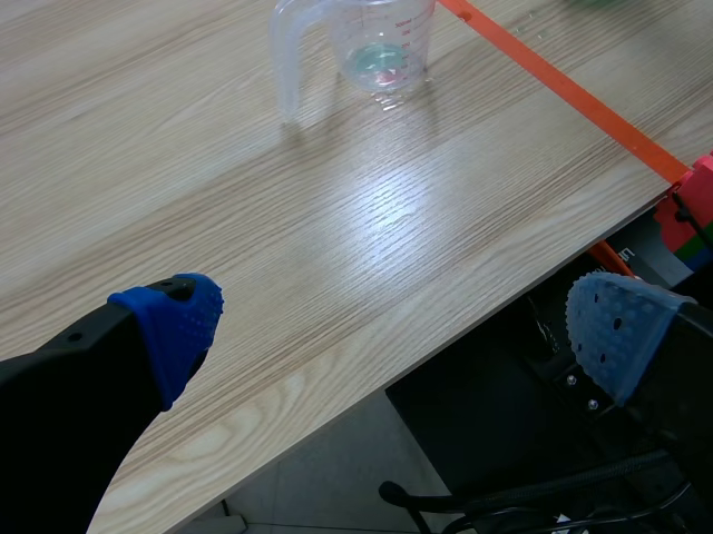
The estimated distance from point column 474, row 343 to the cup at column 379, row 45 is 32 cm.
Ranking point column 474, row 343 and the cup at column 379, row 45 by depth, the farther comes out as point column 474, row 343.
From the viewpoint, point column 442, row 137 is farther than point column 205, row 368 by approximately 6 cm.
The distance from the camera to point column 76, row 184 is 34 cm.
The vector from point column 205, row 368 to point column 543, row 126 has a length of 29 cm.
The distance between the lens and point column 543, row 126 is 33 cm.
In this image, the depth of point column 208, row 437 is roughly 25 cm.
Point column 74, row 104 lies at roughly 38 cm from the camera.
